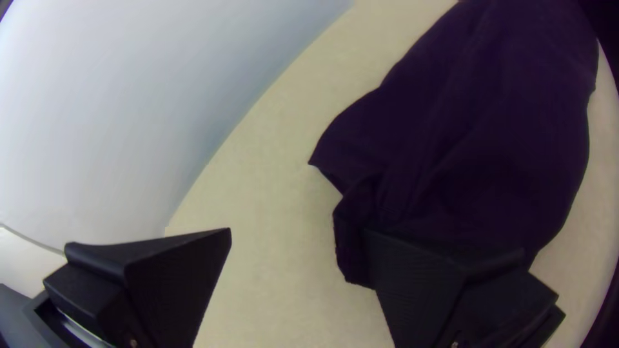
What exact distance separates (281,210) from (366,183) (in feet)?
0.27

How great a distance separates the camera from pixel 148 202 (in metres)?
0.43

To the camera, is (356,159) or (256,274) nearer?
(356,159)

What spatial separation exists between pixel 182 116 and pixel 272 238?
30.5 cm

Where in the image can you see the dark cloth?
(476, 142)

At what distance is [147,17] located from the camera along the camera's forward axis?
22.3cm

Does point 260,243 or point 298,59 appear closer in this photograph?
point 260,243

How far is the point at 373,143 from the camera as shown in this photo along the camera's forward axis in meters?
0.15

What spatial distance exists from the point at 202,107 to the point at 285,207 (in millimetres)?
289

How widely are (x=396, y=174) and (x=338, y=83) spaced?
0.12 metres

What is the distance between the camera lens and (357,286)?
0.13 meters

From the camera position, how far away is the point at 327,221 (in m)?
0.17

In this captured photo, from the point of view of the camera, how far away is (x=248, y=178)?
239 millimetres

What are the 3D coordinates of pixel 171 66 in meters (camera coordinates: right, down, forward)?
(-0.207, -0.189, 0.299)

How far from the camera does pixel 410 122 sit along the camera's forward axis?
0.14 m

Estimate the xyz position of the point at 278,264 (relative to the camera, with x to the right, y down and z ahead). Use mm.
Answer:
(-13, 73, 178)

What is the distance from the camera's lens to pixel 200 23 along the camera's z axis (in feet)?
0.91

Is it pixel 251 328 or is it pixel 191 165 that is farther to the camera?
pixel 191 165
